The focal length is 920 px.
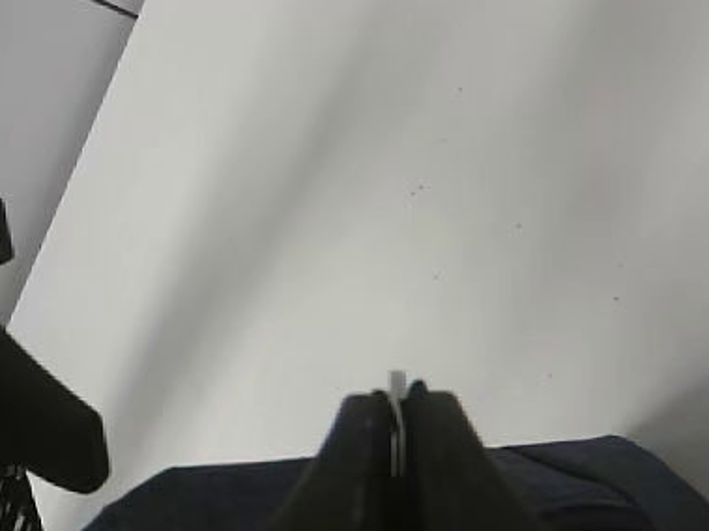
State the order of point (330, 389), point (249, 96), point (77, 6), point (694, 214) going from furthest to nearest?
1. point (77, 6)
2. point (249, 96)
3. point (330, 389)
4. point (694, 214)

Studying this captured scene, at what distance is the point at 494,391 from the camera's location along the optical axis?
13.59 inches

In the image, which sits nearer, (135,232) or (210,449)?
(210,449)

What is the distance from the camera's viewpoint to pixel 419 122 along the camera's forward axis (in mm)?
424

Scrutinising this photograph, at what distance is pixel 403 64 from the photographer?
1.464ft

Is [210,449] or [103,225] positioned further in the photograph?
[103,225]

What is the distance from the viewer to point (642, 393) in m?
0.294

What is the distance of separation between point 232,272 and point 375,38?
156mm

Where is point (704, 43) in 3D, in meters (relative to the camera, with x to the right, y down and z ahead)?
(0.119, -0.075, 0.307)

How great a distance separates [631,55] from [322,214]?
0.619 feet

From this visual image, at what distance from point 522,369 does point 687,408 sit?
7.0 centimetres

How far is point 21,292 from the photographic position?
84.7 centimetres

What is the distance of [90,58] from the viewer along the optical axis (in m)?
0.778

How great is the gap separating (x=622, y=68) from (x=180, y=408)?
322 mm

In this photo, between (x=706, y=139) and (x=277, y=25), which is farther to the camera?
(x=277, y=25)

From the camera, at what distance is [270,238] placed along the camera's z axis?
19.88 inches

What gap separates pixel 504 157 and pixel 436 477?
0.292 m

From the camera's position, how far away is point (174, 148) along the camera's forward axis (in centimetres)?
63.9

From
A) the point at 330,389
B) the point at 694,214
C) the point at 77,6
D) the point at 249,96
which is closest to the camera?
the point at 694,214

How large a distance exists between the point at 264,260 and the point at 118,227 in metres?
0.219

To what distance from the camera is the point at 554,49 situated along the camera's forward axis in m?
0.365

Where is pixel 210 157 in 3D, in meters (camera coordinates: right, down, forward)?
(-0.091, -0.068, 0.590)

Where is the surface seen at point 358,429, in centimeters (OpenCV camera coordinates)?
(0.0, 1.9, 10.4)
